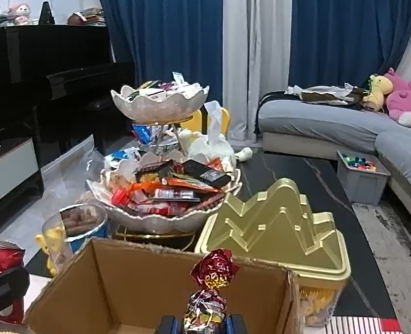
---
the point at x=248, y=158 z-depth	3 feet
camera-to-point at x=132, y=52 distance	8 feet
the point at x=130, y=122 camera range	8 feet
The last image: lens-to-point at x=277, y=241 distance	1 foot
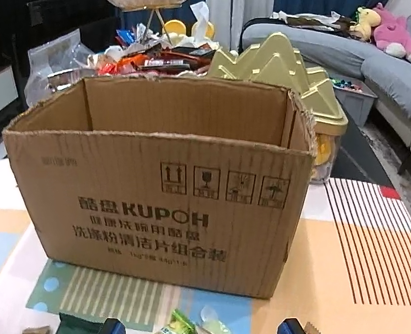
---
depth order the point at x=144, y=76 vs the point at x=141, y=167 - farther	The point at x=144, y=76
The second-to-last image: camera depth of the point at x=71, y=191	2 feet
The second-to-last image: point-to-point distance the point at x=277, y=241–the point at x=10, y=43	6 feet
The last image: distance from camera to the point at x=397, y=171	4 feet
